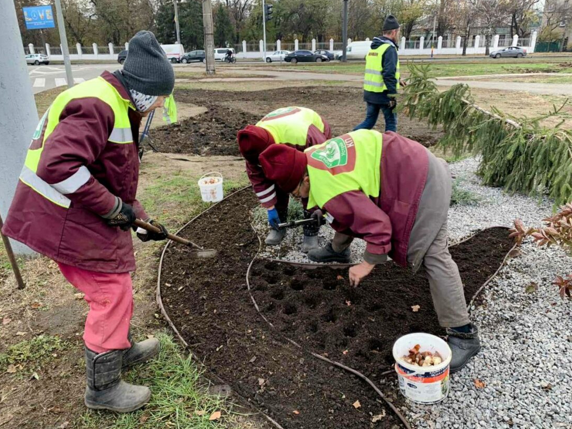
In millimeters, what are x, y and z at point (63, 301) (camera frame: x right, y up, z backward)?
(-1672, -654, -3317)

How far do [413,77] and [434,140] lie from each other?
221 centimetres

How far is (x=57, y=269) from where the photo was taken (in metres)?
3.73

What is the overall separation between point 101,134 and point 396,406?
199cm

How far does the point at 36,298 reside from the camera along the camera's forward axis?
11.0 feet

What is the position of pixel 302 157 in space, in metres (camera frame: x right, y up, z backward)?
(0.09, 0.32, -2.44)

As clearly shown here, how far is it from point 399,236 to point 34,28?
44.4 ft

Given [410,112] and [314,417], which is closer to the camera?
[314,417]

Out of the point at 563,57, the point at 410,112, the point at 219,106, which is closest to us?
the point at 410,112

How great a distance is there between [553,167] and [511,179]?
65 cm

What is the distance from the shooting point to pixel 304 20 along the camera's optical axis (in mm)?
52525

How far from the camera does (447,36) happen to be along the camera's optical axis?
51055 mm

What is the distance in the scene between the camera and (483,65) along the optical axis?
2594 cm

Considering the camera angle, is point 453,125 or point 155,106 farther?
point 453,125

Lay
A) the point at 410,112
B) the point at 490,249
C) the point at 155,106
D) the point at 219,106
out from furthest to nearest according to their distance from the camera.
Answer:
1. the point at 219,106
2. the point at 410,112
3. the point at 490,249
4. the point at 155,106

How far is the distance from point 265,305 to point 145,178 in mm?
3635

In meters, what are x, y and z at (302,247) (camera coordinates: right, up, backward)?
(0.15, -0.30, -3.97)

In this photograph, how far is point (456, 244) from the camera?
3.89 m

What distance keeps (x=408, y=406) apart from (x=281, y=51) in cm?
4267

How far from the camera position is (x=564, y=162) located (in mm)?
4091

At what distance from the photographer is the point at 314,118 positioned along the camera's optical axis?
3851 millimetres

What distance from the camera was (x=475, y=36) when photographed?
48.2 metres

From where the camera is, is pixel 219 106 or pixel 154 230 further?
pixel 219 106
